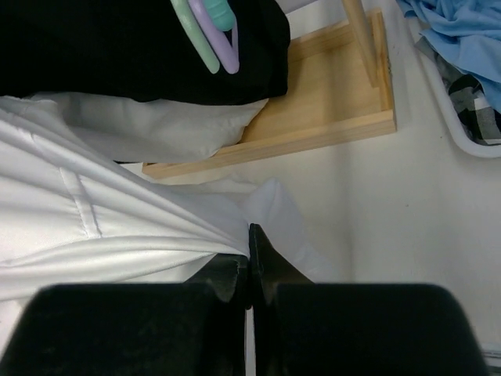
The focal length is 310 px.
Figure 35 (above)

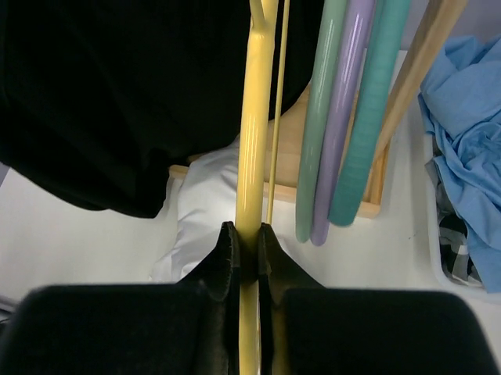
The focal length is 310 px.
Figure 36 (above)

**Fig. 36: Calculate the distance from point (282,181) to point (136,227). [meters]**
approx. 0.319 meters

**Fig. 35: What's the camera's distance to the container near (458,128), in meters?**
approx. 0.372 meters

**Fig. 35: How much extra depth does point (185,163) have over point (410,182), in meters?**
approx. 0.225 meters

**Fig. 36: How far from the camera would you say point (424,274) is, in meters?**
approx. 0.521 meters

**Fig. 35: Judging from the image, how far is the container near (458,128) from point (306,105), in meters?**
approx. 0.305 meters

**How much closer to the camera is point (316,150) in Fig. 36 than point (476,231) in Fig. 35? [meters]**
0.251 meters

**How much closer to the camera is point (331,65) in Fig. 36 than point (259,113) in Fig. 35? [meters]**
0.530 meters

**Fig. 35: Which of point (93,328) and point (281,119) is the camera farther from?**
point (281,119)

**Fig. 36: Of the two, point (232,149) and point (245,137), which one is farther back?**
point (232,149)

